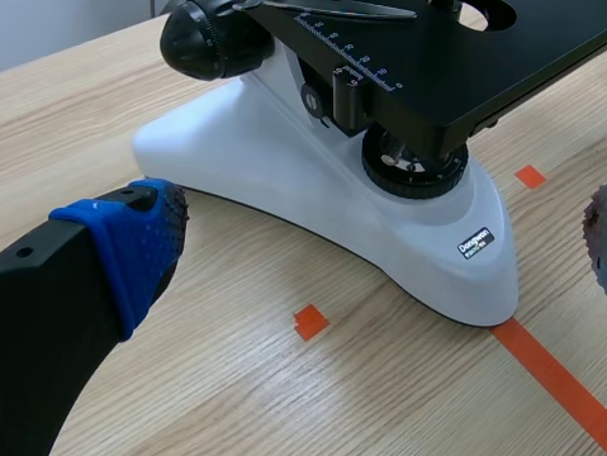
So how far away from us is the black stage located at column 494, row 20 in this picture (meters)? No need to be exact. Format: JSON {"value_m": 0.22}
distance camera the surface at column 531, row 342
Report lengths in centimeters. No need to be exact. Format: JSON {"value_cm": 31}
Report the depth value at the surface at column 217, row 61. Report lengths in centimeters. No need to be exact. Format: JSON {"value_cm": 28}
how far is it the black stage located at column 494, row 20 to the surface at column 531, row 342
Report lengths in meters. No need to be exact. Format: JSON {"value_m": 0.20}
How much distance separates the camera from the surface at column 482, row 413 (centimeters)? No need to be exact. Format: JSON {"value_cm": 29}
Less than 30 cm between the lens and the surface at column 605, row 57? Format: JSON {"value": false}
